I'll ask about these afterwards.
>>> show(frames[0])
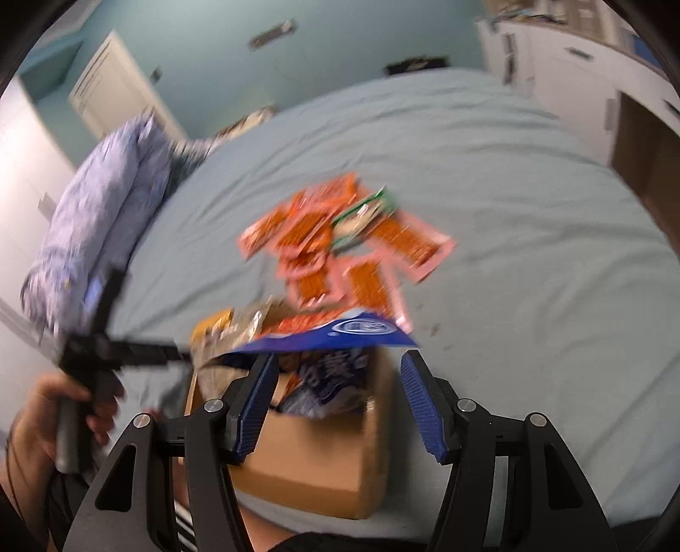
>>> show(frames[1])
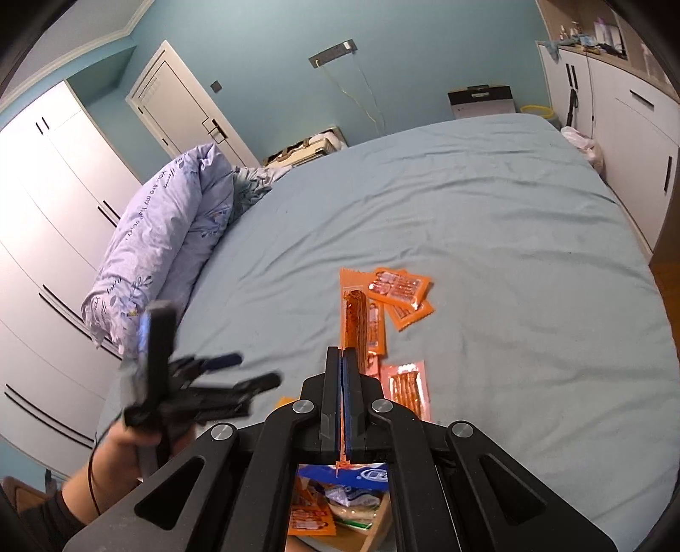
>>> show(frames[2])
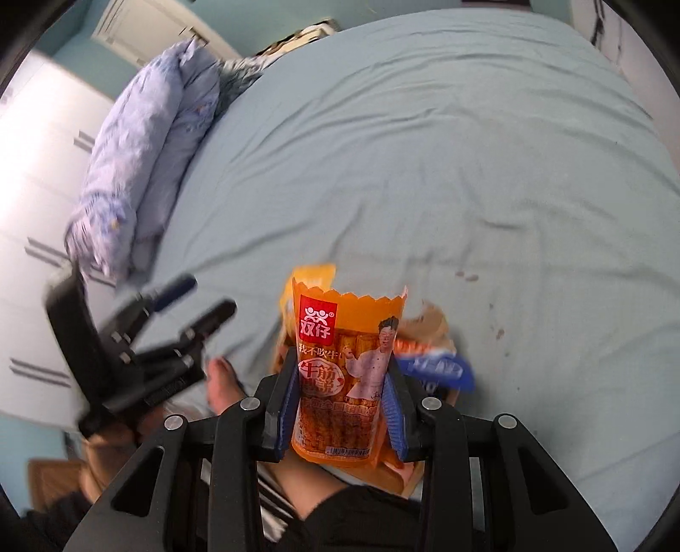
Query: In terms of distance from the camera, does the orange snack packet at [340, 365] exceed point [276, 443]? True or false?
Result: True
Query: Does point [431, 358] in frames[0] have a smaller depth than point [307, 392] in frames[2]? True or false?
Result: False
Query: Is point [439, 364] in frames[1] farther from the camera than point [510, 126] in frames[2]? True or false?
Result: True
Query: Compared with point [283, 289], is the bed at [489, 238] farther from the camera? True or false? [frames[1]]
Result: False
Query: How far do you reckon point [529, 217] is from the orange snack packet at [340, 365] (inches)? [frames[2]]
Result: 9.4 inches
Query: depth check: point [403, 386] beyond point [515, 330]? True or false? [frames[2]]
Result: False
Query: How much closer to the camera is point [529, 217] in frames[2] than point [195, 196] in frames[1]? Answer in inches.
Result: 25.8 inches
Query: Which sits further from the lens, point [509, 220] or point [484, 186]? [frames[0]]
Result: Point [484, 186]
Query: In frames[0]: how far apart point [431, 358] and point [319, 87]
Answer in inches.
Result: 73.0 inches
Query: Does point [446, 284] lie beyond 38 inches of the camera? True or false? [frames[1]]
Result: False
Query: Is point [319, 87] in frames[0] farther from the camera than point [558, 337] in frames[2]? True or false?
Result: True
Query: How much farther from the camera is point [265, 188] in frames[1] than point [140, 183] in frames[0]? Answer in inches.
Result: 16.8 inches
